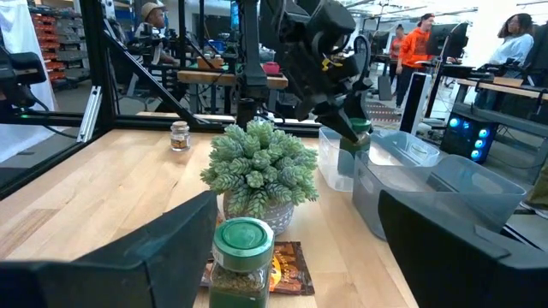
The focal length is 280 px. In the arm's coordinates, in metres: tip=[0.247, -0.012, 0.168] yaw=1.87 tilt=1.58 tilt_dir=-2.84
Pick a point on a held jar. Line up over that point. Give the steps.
Held jar: pixel (358, 129)
Spot straight below the gripper: below the picture
Gap right in the picture ≈ 0.139 m
Gap up in the picture ≈ 0.372 m
Picture right, in the arm's axes = (cos(yaw), sin(yaw)) = (cos(1.87), sin(1.87)) = (-0.295, 0.956)
Picture up, in the arm's axes = (-sin(yaw), cos(yaw)) = (-0.956, -0.295)
Move = gap right × picture right + gap up × picture up = 0.139 × (-0.295, 0.956) + 0.372 × (-0.956, -0.295) = (-0.397, 0.023) m
Target = tip + move = (0.247, -0.012) + (-0.397, 0.023) = (-0.150, 0.011) m
Distance to move = √((-0.397)² + 0.023²) = 0.398 m
Lined up already (within 0.02 m)? 0.398 ≥ 0.02, so no
